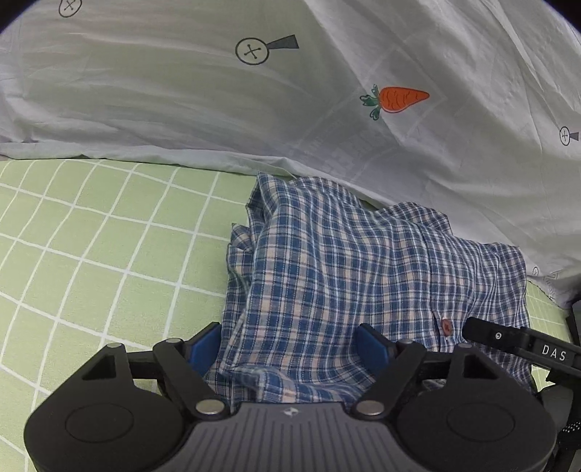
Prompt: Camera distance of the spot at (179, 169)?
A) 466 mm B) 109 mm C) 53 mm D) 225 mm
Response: D

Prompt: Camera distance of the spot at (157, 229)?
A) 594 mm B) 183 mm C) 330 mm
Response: B

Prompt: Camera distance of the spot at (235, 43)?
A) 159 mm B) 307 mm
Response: A

